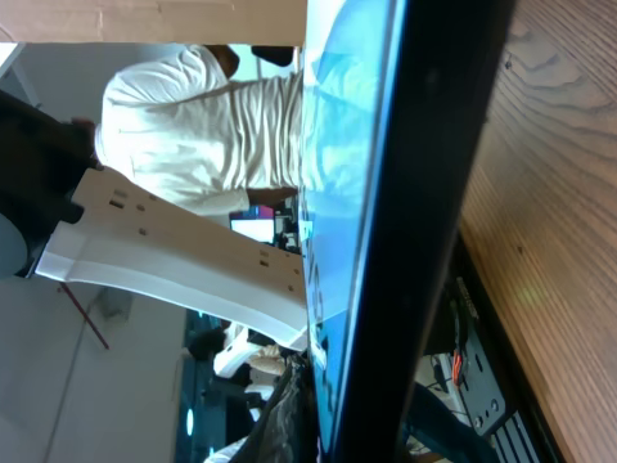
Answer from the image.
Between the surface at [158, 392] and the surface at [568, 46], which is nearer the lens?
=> the surface at [568, 46]
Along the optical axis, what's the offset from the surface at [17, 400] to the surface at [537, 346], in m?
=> around -3.021 m
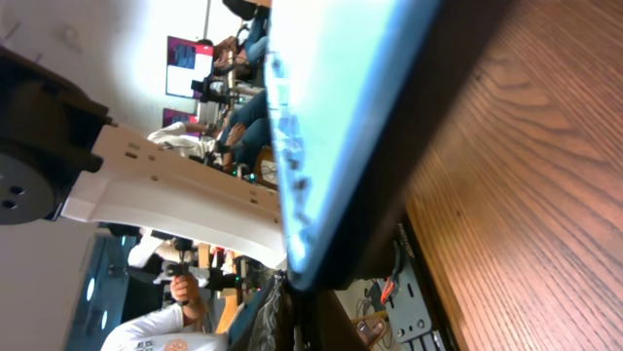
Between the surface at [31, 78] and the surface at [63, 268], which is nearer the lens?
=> the surface at [31, 78]
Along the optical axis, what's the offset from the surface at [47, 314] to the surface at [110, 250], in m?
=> around 0.655 m
